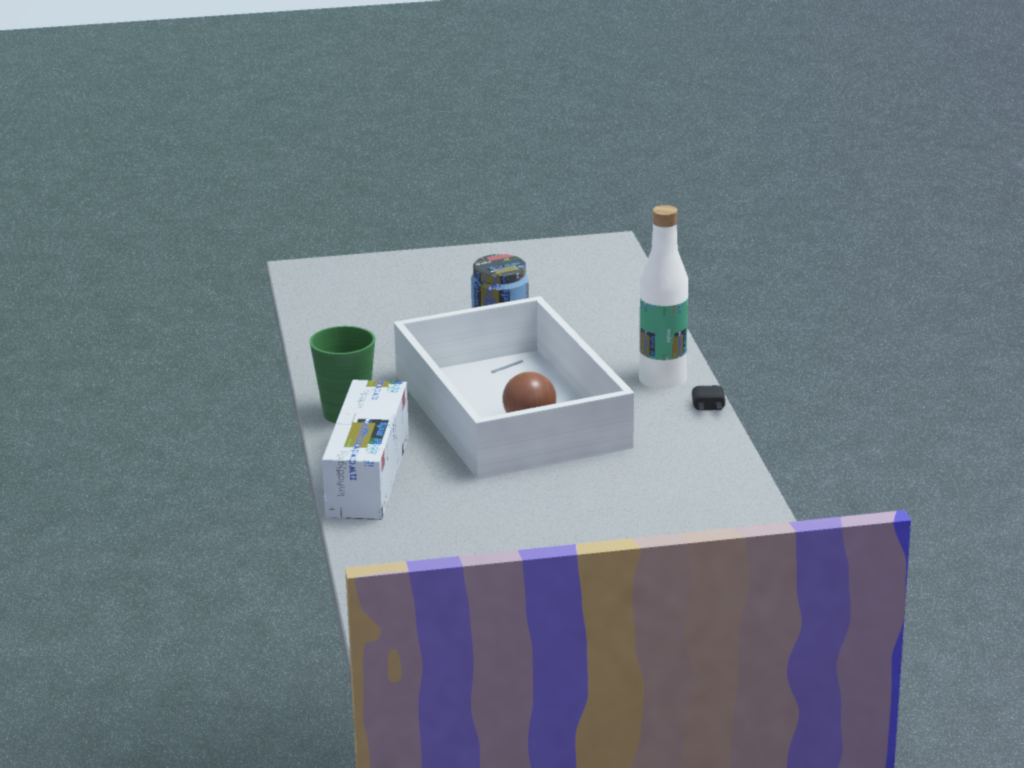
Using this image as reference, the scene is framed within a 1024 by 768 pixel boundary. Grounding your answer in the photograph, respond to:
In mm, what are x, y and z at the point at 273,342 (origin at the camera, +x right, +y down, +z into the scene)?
(-523, -91, 5251)

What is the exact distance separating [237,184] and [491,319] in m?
3.120

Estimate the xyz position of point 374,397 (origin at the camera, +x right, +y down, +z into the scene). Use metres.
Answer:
(-0.163, 0.016, 2.841)

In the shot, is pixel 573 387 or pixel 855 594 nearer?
pixel 855 594

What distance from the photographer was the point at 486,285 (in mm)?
3114

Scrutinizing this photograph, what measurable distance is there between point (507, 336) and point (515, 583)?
2.770 feet

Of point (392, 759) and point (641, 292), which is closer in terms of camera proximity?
point (392, 759)

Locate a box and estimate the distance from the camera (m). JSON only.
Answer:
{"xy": [365, 450], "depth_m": 2.722}

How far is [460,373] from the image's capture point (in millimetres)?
3061

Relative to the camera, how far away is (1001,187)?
19.654ft

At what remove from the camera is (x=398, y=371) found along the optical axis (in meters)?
3.053

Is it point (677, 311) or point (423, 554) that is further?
point (677, 311)

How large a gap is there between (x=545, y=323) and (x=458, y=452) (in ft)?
0.912

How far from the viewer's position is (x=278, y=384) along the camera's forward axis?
5.066m

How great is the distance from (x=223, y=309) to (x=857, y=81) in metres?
2.188

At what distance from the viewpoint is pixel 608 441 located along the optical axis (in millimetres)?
2861

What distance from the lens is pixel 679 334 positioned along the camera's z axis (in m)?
2.993

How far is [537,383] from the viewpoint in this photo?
9.497 ft

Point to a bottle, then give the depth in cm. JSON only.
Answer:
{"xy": [663, 307], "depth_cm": 296.9}
